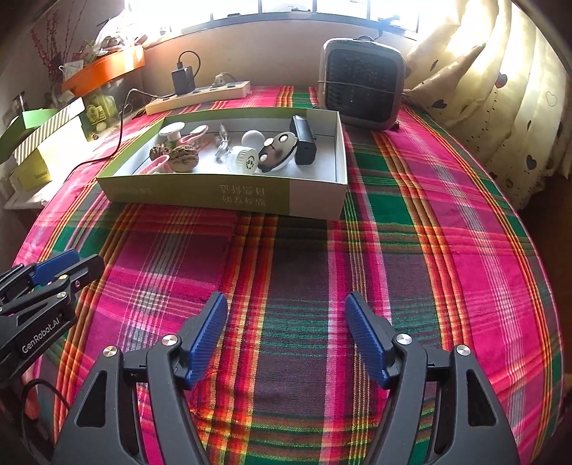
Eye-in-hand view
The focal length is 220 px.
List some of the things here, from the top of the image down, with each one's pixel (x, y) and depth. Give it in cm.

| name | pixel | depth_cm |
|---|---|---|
| black power adapter | [182, 78] | 35.7 |
| gray electric heater | [362, 81] | 21.8 |
| power strip | [235, 90] | 37.3 |
| white plastic cap | [172, 131] | 21.2 |
| white ball | [254, 139] | 20.8 |
| brown spotted oval object | [157, 151] | 20.2 |
| black rectangular object | [306, 152] | 19.5 |
| brown spotted oval object | [183, 158] | 18.9 |
| white plastic cap | [241, 159] | 17.6 |

